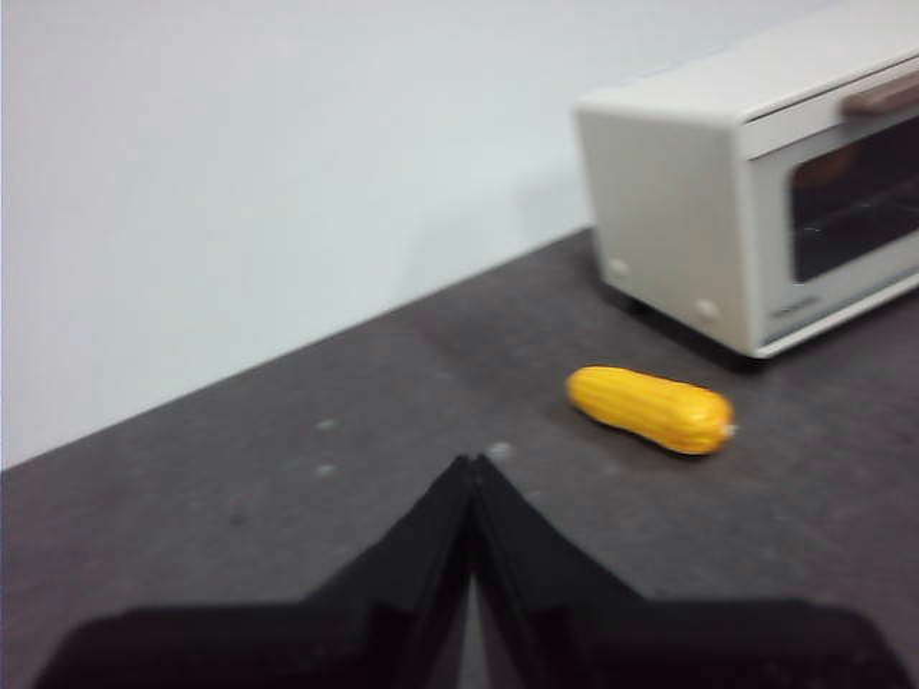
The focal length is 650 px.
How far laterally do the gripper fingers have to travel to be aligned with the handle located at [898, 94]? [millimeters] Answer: right 258
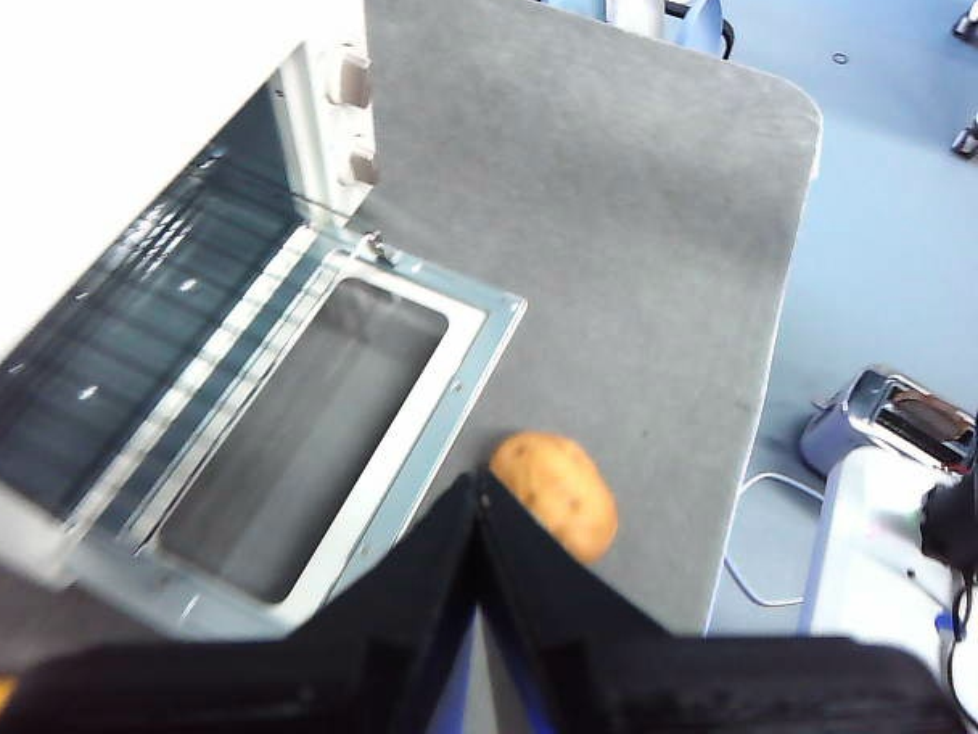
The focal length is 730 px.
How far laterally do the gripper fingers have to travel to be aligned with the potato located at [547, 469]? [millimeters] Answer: right 44
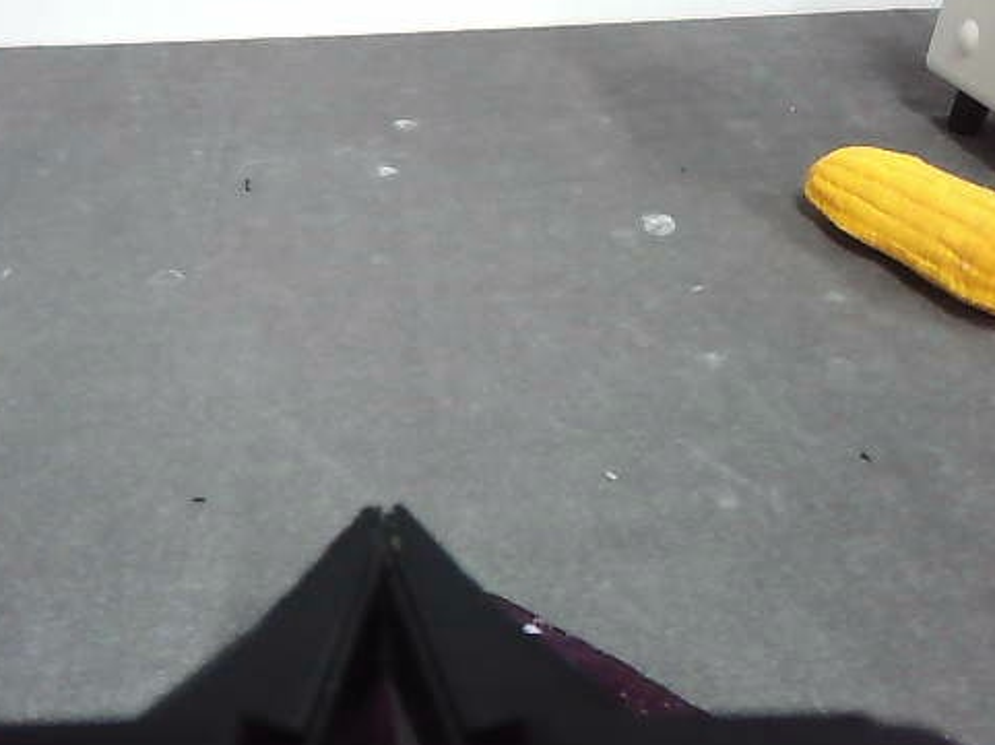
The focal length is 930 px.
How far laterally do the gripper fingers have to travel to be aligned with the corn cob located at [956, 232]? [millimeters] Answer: right 224
